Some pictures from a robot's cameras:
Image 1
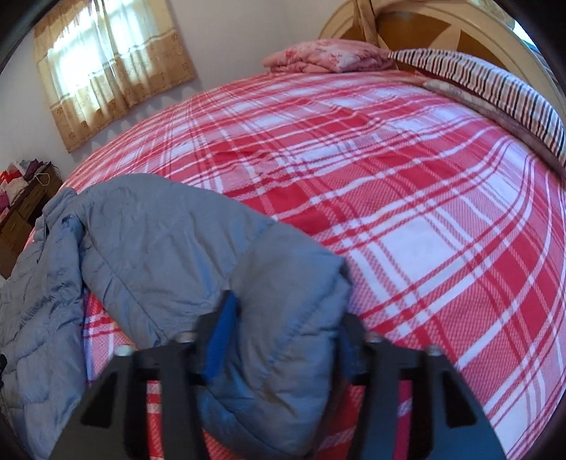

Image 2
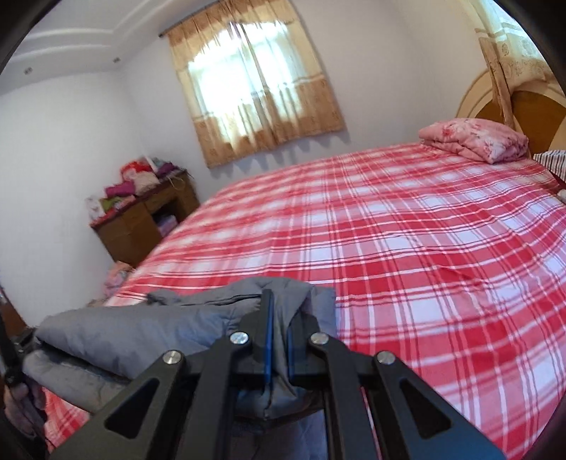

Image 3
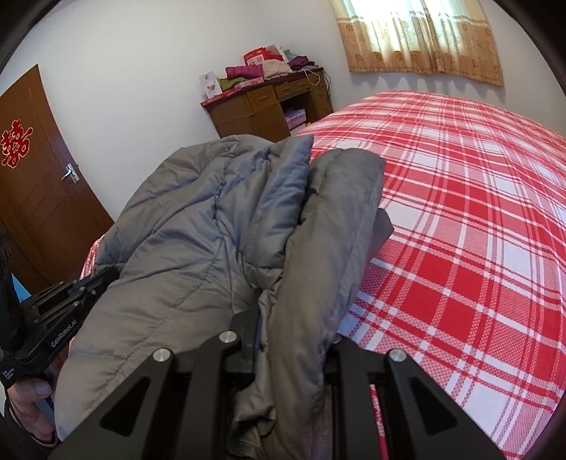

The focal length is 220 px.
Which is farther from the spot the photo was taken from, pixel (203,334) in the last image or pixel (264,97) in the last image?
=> Pixel (264,97) in the last image.
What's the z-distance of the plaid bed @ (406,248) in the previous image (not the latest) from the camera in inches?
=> About 13.7 inches.
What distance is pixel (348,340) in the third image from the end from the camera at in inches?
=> About 3.1 inches.
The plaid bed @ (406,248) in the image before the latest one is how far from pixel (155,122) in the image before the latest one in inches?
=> About 111.6 inches.
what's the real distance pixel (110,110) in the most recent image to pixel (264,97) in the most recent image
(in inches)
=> About 47.8 inches.
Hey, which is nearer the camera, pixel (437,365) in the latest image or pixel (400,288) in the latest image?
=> Pixel (437,365) in the latest image.
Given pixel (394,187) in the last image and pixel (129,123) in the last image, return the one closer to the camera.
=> Pixel (394,187) in the last image.
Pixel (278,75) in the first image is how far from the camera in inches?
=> About 30.0 inches.
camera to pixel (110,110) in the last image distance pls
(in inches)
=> About 42.1 inches.
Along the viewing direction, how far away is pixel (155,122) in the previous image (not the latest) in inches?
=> About 81.3 inches.
